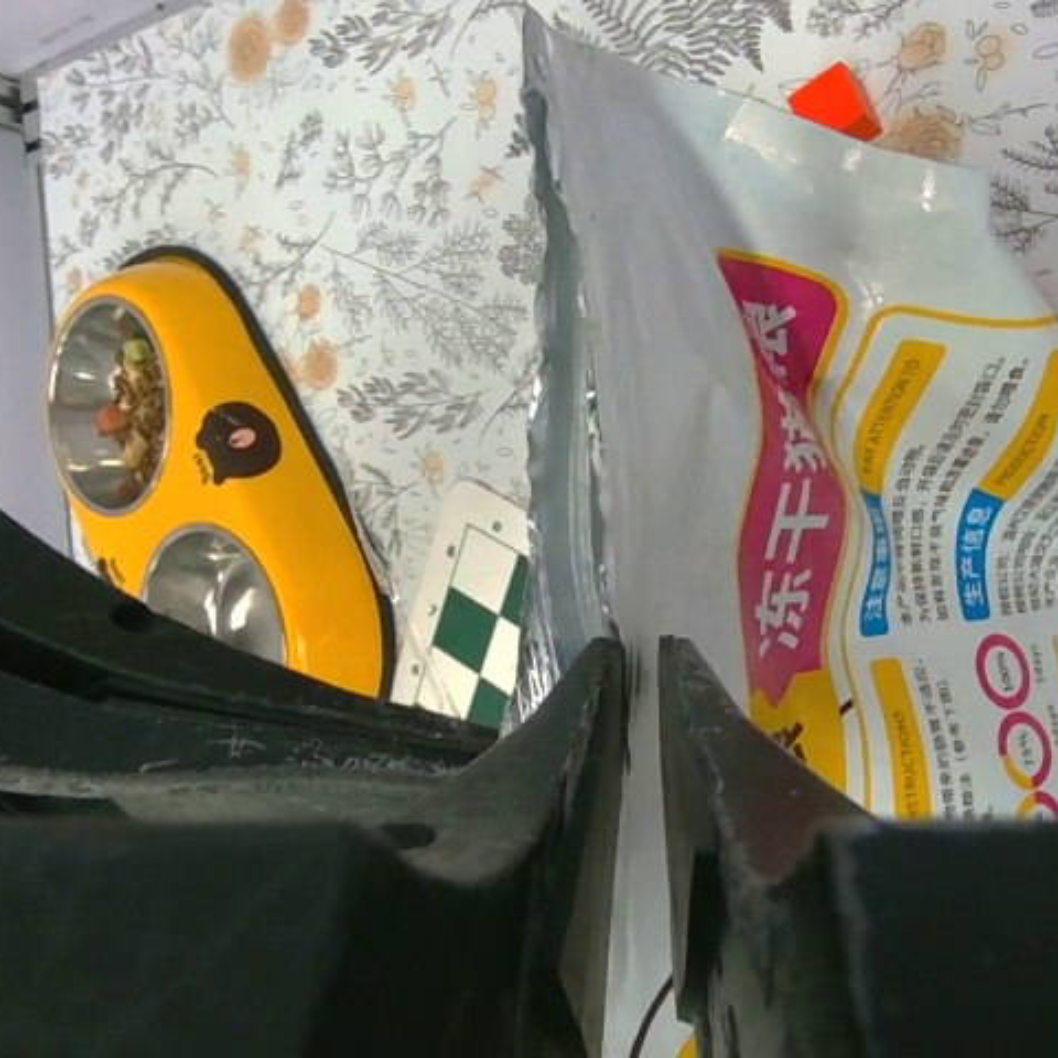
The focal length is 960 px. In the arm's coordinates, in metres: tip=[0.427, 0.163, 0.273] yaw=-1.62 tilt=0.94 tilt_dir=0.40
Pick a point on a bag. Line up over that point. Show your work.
Bag: at (893, 441)
Spot straight below the gripper: (640, 656)
Gap right in the picture ≈ 0.017 m
Gap up in the picture ≈ 0.036 m
Picture right, in the arm's axes = (cos(yaw), sin(yaw)) = (cos(-1.62), sin(-1.62)) = (-0.049, -0.999)
Picture up, in the arm's axes = (-sin(yaw), cos(yaw)) = (0.999, -0.049)
Move = gap right × picture right + gap up × picture up = 0.017 × (-0.049, -0.999) + 0.036 × (0.999, -0.049) = (0.035, -0.019) m
New position = tip + move = (0.427, 0.163) + (0.035, -0.019) = (0.462, 0.144) m
Length of the move = √(0.035² + (-0.019)²) = 0.040 m
Lined up before moving (within 0.02 m)? 0.040 ≥ 0.02, so no
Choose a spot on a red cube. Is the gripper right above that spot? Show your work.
Red cube: at (834, 100)
Spot straight below the gripper: (640, 656)
Gap right in the picture ≈ -0.056 m (measured in the arm's xy plane; from this camera angle, the point appears right of the landing spot)
Gap up in the picture ≈ 0.176 m
Picture right, in the arm's axes = (cos(yaw), sin(yaw)) = (cos(-1.62), sin(-1.62)) = (-0.049, -0.999)
Picture up, in the arm's axes = (-sin(yaw), cos(yaw)) = (0.999, -0.049)
Move = gap right × picture right + gap up × picture up = -0.056 × (-0.049, -0.999) + 0.176 × (0.999, -0.049) = (0.179, 0.047) m
New position = tip + move = (0.427, 0.163) + (0.179, 0.047) = (0.606, 0.210) m
Length of the move = √(0.179² + 0.047²) = 0.185 m
Lined up (within 0.02 m)? 0.185 ≥ 0.02, so no
